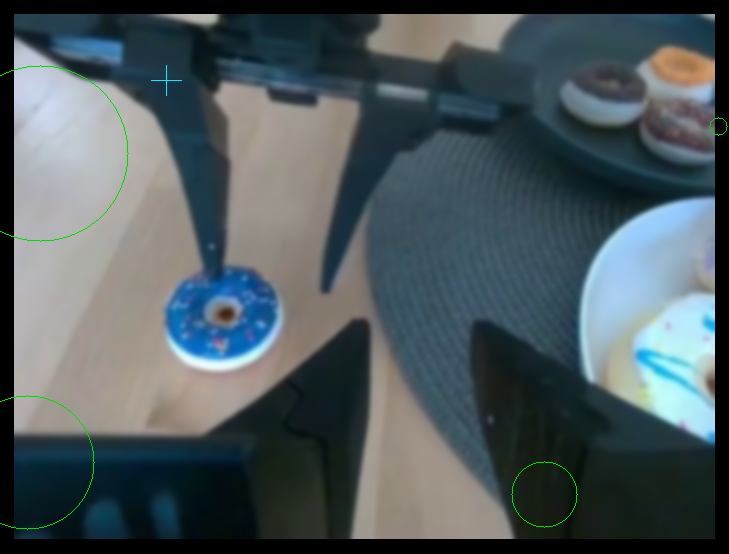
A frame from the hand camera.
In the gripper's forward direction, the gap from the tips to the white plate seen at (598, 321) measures 91 millimeters.
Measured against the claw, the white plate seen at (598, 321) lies right.
